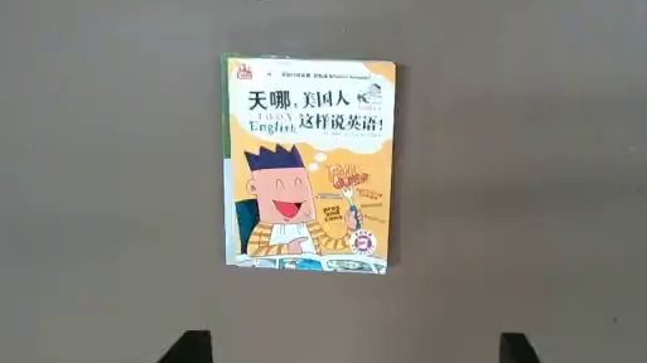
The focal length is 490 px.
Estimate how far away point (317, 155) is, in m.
0.530
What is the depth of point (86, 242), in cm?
58.4
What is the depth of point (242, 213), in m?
0.550
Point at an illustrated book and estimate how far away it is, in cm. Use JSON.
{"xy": [310, 174], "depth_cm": 53.6}
